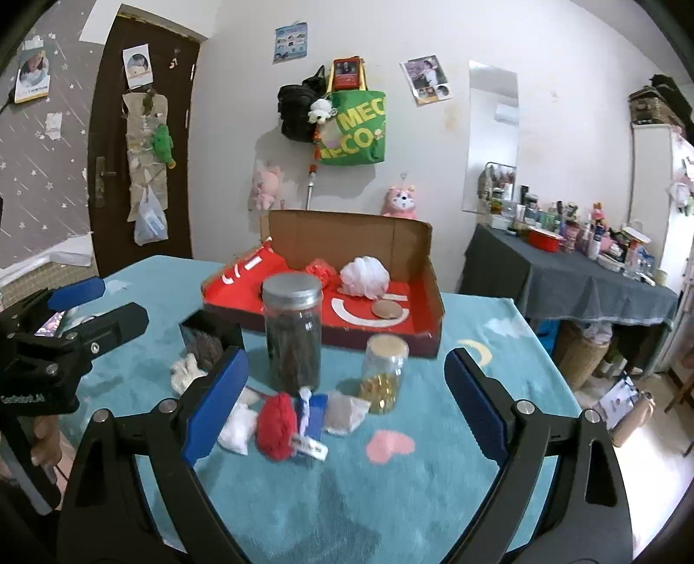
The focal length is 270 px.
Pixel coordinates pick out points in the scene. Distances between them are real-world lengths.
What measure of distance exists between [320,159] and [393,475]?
50.06 inches

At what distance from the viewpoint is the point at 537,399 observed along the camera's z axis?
9.76 inches

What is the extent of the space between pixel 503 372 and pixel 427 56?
1508 mm

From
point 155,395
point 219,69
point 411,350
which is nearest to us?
point 155,395

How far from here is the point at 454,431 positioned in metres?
0.225

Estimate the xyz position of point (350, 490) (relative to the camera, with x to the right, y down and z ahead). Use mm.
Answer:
(5, 176, 169)

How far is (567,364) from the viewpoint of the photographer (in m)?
0.962

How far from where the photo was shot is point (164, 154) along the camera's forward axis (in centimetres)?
118.1

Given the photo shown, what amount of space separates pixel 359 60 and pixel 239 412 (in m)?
1.479

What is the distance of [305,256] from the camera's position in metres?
0.598

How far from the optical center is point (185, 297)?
0.459 meters

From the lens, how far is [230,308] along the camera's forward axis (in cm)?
36.2

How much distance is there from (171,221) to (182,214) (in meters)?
0.116

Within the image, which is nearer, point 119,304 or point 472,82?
point 119,304

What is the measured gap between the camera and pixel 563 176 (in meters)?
1.076

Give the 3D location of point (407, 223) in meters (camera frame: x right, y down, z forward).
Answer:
(0.128, -0.109, 0.530)

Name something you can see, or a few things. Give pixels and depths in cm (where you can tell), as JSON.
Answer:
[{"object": "tall jar", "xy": [294, 334], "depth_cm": 24.0}, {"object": "small jar", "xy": [384, 373], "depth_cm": 23.8}, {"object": "white puff", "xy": [365, 271], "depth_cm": 47.9}, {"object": "red cardboard box", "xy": [427, 278]}, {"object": "red yarn ball", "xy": [278, 425], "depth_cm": 19.6}, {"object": "table", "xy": [486, 304], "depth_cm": 50.4}]

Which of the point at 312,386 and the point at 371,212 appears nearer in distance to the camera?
the point at 312,386
